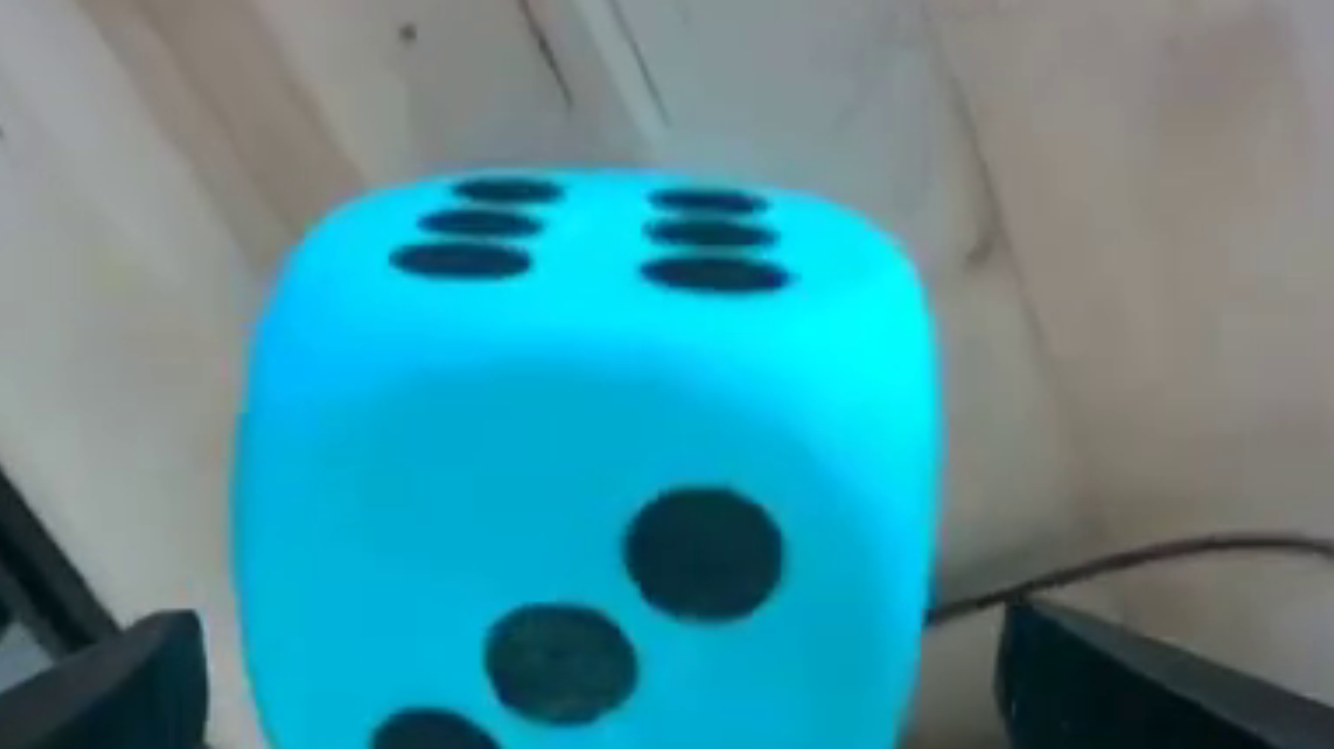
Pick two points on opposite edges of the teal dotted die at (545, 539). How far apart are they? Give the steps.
Physical size ~ 7.7 cm
Edge pixels: (236, 539), (929, 539)
Apparent size = 929 - 236 = 693 px
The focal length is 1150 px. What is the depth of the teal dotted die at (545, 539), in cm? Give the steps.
Depth = focal length * physical size / apparent size = 1150 * 7.7 / 693 = 12.8 cm
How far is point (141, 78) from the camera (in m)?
0.189
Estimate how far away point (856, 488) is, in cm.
11.9
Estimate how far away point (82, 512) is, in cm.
22.9
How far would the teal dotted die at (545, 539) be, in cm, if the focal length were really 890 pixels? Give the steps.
Depth = focal length * physical size / apparent size = 890 * 7.7 / 693 = 9.9 cm
